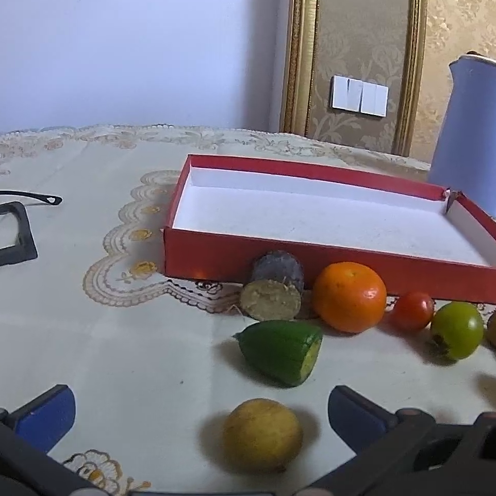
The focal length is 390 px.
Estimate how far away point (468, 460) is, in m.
0.061
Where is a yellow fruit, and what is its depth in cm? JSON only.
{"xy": [263, 433], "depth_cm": 12.8}
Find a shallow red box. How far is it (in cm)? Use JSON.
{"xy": [234, 210], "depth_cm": 34.0}
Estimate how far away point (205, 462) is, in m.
0.139
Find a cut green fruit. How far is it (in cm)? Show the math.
Location: (283, 349)
Edge pixels: (266, 375), (284, 320)
Apparent size = √((284 − 266)² + (375 − 320)²) = 58 px
Physical size ≈ 2.6 cm
Depth = focal length × physical size ÷ apparent size = 390 × 2.6 ÷ 58 = 17.5 cm
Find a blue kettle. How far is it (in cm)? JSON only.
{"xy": [483, 137], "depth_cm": 39.1}
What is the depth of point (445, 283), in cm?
23.2
